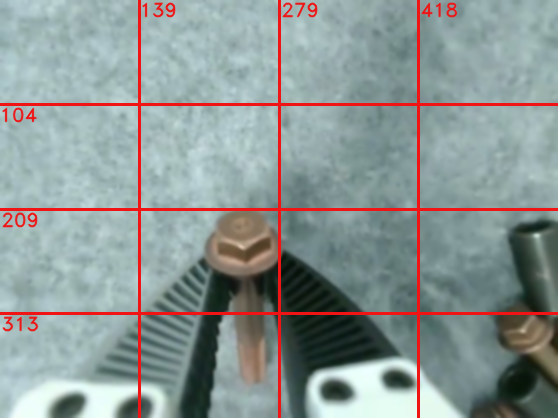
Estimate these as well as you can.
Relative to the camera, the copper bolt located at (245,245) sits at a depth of 106 mm.
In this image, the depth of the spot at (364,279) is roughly 156 mm.
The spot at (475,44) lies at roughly 155 mm from the camera.
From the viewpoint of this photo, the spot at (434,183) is 156 mm away.
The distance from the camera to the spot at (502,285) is 162 mm.
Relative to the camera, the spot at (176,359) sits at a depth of 85 mm.
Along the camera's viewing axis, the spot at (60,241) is 146 mm out.
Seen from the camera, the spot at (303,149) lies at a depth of 151 mm.
